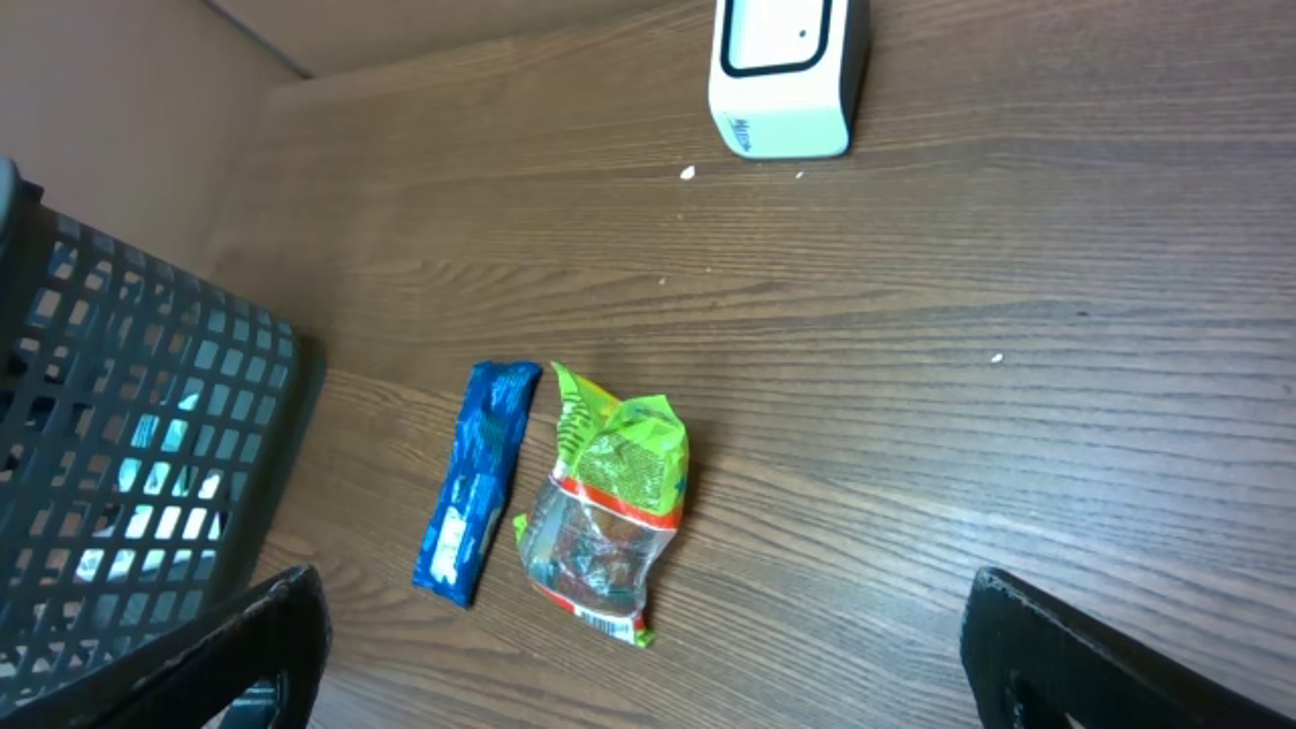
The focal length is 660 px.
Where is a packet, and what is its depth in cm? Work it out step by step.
Location: (596, 533)
Endpoints: (575, 614), (628, 402)
Size in pixels = √((628 - 575)² + (614 - 402)²) = 219 px
Real size ≈ 13.6 cm
Depth = focal length × real size / size in pixels = 660 × 13.6 / 219 = 41.0 cm
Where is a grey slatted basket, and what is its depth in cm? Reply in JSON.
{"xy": [158, 377], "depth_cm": 53.5}
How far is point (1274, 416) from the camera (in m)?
0.294
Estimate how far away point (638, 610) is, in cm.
40.0
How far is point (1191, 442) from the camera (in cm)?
30.6
